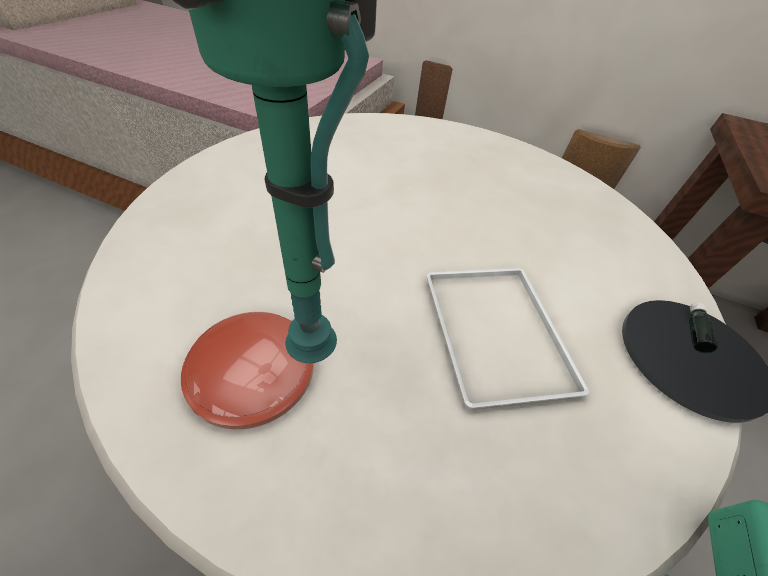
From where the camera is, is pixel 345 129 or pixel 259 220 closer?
pixel 259 220

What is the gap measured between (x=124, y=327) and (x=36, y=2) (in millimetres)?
1797

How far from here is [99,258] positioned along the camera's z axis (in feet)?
2.184

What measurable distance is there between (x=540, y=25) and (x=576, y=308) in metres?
1.301

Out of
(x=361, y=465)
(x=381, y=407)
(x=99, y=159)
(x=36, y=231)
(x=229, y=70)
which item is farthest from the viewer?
(x=36, y=231)

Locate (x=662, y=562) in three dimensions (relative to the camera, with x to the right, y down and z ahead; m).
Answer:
(0.327, 0.322, 0.430)

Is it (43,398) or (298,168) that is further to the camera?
(43,398)

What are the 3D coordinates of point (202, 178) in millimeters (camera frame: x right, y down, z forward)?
(-424, -256, 855)

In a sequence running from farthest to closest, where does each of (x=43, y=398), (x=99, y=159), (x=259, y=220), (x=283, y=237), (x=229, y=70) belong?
(x=99, y=159), (x=43, y=398), (x=259, y=220), (x=283, y=237), (x=229, y=70)

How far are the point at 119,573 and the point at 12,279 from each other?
4.269ft

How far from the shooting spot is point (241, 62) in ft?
0.324

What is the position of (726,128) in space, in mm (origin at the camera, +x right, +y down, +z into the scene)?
(1182, -550, 1263)

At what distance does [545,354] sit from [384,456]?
0.318 m

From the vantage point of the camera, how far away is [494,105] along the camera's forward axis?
166.7 centimetres

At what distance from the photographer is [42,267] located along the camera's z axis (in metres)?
1.585

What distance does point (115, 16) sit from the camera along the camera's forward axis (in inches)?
65.28

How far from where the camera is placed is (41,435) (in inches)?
45.09

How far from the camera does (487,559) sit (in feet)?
1.369

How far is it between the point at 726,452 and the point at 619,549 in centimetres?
24.2

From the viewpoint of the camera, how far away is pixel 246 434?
48.5 centimetres

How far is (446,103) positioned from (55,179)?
2011 millimetres

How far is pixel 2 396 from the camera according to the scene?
1.213 m

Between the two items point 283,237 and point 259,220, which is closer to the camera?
point 283,237
